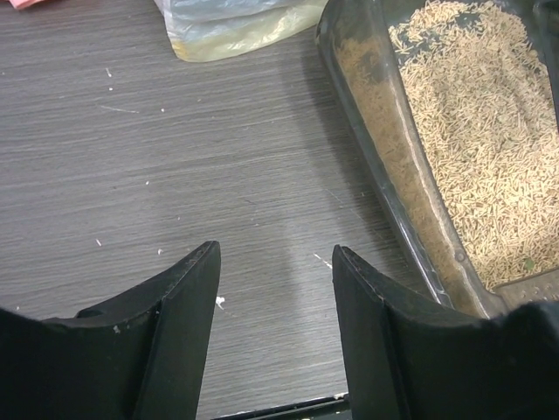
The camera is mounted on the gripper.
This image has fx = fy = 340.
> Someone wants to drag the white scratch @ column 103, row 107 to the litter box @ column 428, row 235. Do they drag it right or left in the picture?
right
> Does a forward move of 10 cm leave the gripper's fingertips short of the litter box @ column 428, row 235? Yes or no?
no
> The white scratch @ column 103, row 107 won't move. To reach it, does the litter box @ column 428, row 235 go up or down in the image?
up
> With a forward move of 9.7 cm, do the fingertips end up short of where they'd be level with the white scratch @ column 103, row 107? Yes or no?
yes
